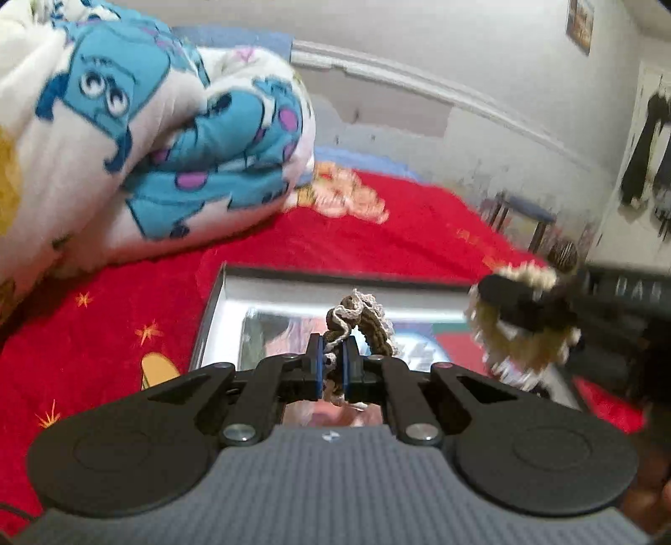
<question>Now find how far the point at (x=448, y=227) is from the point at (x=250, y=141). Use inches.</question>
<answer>15.3 inches</answer>
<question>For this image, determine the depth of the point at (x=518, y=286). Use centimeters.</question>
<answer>Its depth is about 14.0 centimeters.</answer>
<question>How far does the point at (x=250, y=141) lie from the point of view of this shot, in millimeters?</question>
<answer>Estimated at 342 millimeters.</answer>
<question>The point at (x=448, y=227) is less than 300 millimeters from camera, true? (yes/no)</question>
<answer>no</answer>
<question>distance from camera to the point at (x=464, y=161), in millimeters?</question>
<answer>1350 millimeters, roughly.</answer>
